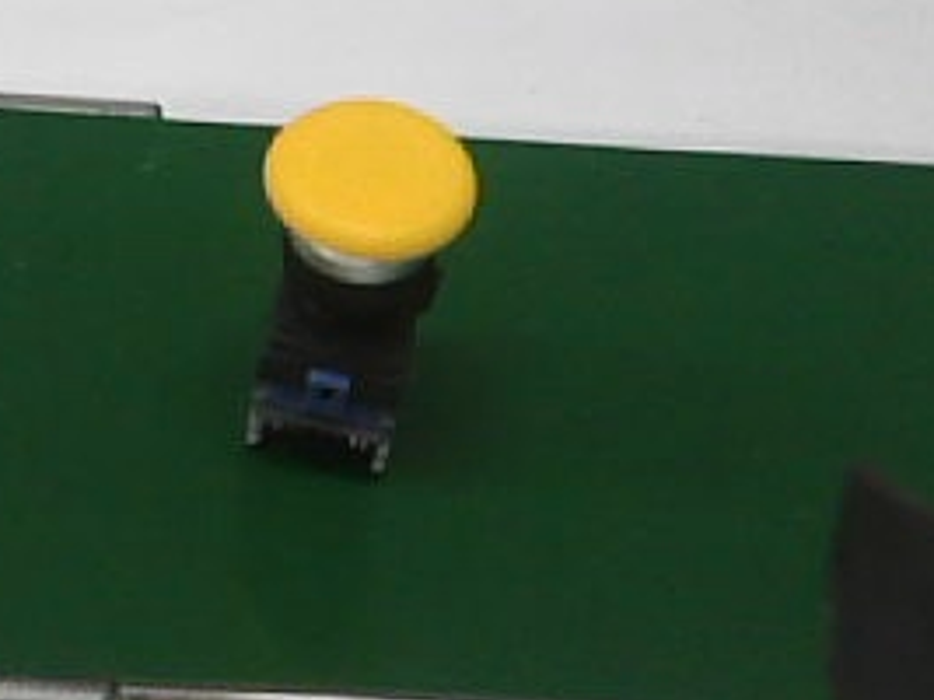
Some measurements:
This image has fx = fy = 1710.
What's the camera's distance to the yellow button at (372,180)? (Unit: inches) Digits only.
12.1

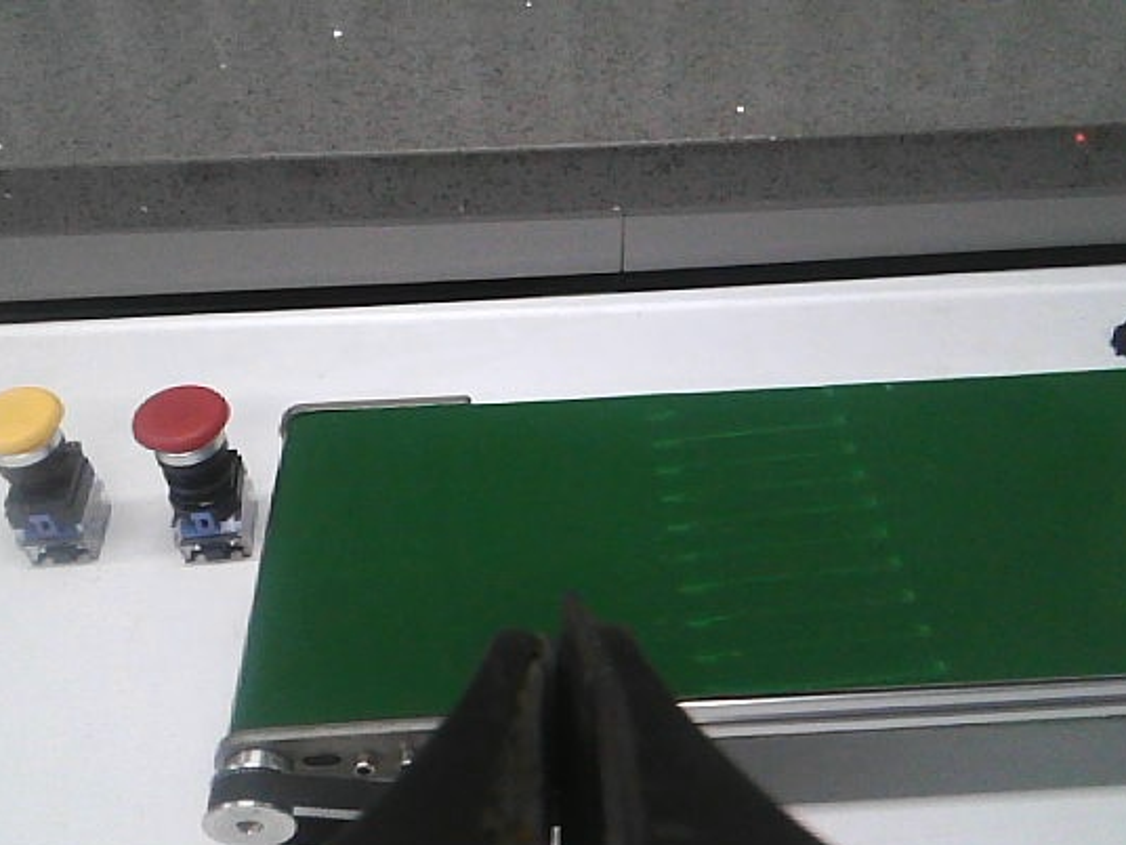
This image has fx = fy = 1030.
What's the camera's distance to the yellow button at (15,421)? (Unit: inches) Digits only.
16.7

